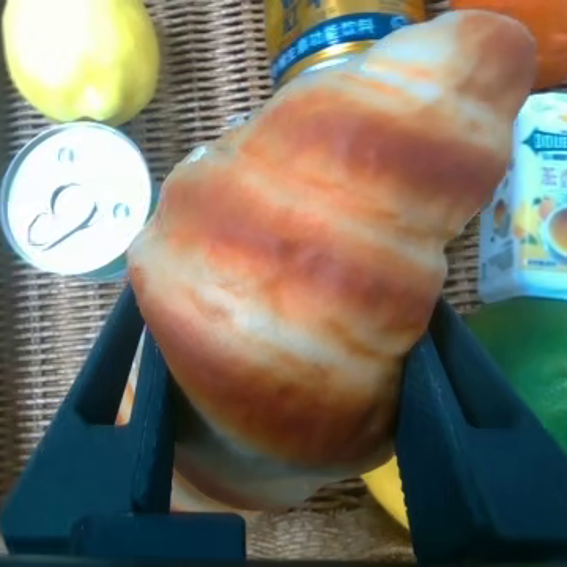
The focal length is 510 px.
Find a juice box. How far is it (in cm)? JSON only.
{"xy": [556, 199], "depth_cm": 19.1}
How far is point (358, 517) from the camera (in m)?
0.20
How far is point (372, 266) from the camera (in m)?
0.08
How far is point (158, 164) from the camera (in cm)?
25.1
